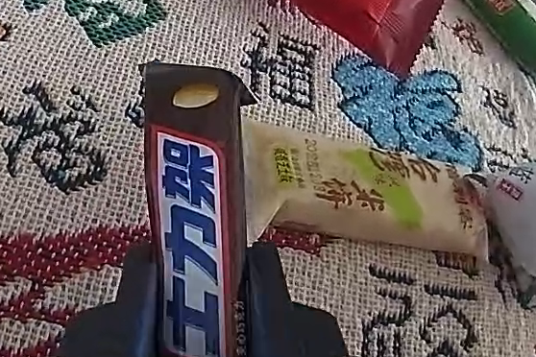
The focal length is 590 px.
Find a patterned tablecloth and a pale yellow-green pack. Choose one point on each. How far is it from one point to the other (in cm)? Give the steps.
Patterned tablecloth: at (20, 64), depth ≈ 18.4 cm
Pale yellow-green pack: at (361, 189), depth ≈ 17.8 cm
Difference across the image ≈ 11.5 cm
Depth difference = 18.4 - 17.8 = 0.6 cm
Total distance = sqrt(difference across the image^2 + depth difference^2) = sqrt(11.5^2 + 0.6^2) = 11.5 cm
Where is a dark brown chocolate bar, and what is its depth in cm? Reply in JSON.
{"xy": [195, 218], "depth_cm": 11.5}
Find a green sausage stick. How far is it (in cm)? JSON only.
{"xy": [496, 7], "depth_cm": 29.1}
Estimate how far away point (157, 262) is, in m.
0.112
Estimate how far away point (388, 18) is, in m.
0.223
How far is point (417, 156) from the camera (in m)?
0.201
